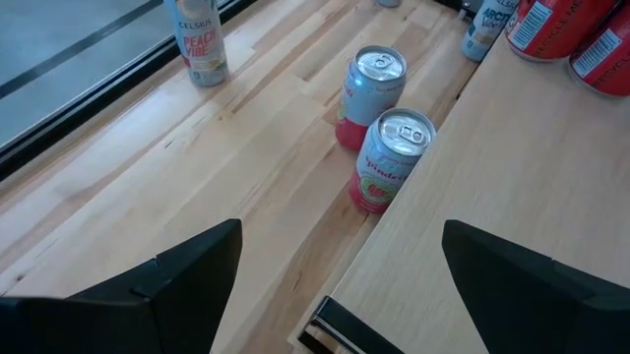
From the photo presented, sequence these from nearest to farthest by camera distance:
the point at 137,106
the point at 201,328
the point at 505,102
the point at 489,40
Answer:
the point at 201,328 < the point at 505,102 < the point at 137,106 < the point at 489,40

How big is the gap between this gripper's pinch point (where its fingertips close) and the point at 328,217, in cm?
26.2

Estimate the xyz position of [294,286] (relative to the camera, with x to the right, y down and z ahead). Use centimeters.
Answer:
(-2.3, 11.1, 33.0)

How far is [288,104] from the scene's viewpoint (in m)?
0.45

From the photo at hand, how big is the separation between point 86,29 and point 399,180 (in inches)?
85.85

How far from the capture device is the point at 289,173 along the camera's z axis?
395mm

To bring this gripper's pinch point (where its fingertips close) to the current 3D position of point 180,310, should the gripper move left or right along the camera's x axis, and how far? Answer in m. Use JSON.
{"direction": "left", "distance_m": 0.039}

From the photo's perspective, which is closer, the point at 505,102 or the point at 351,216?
the point at 505,102

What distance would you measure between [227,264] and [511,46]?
0.34 meters

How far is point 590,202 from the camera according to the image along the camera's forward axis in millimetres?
238

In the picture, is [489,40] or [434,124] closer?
[434,124]

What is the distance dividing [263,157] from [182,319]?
1.115 feet

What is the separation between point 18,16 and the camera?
1777 millimetres

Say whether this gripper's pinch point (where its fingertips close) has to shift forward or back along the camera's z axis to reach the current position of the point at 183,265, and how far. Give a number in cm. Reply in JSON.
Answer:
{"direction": "back", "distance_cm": 4.0}

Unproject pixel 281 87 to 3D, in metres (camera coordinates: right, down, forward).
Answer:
(-0.052, -0.134, 0.462)

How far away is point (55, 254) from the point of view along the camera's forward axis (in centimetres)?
32.3

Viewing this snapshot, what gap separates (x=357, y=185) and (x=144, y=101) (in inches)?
12.18

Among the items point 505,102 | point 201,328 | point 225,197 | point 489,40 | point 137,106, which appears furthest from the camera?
point 489,40

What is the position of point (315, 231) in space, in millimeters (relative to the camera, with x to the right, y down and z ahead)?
(-2, 59, 361)

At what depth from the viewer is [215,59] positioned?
41.7 centimetres

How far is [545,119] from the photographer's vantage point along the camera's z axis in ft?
0.90

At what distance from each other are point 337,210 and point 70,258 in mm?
285

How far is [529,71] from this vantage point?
0.30m

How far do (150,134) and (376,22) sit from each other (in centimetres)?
41.5

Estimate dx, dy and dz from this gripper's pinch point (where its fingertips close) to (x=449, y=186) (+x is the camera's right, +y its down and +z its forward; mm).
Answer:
(87, -14, 123)

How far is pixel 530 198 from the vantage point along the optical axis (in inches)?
9.23

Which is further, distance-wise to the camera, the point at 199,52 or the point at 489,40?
the point at 489,40
